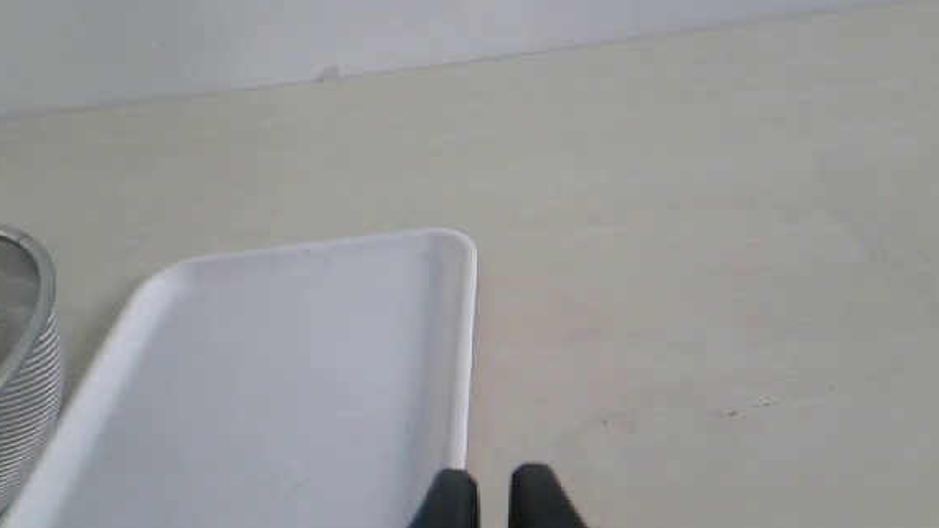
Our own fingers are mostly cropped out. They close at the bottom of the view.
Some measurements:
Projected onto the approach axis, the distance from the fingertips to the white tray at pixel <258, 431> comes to 23.5 cm.
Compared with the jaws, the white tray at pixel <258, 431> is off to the left.
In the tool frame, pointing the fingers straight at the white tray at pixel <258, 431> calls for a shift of 10.6 cm to the left and 11.4 cm down.
